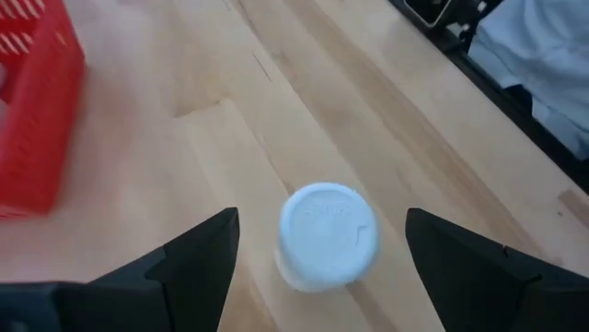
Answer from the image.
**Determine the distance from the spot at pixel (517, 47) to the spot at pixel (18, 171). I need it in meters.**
Roughly 0.767 meters.

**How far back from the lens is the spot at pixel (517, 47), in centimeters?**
Around 58.8 centimeters.

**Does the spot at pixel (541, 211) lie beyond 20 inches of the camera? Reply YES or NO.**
NO.

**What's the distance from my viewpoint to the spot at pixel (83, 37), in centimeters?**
Approximately 23.7 centimeters.

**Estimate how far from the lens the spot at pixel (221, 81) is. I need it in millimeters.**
The camera is 230 millimeters from the spot at pixel (221, 81).

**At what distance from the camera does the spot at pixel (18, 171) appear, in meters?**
The spot at pixel (18, 171) sits about 0.141 meters away.

